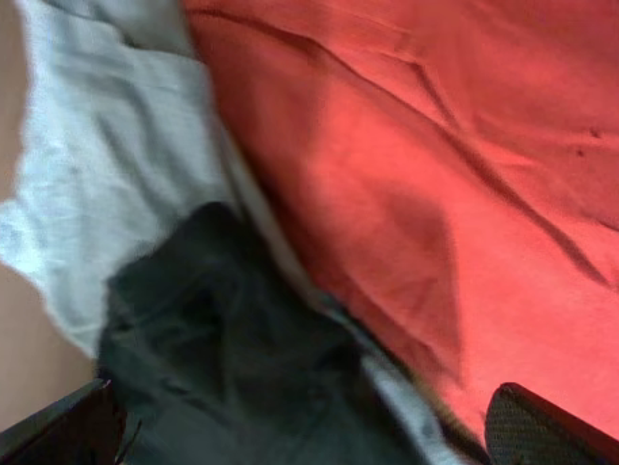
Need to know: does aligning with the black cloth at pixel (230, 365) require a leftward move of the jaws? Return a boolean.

True

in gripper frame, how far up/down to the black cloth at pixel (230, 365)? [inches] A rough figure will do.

Down by 2 inches.

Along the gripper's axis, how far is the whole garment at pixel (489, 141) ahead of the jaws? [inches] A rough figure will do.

3 inches.

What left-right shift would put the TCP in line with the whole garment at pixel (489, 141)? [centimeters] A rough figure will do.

Right by 6 centimeters.

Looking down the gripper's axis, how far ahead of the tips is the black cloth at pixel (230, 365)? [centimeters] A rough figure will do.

7 centimeters.

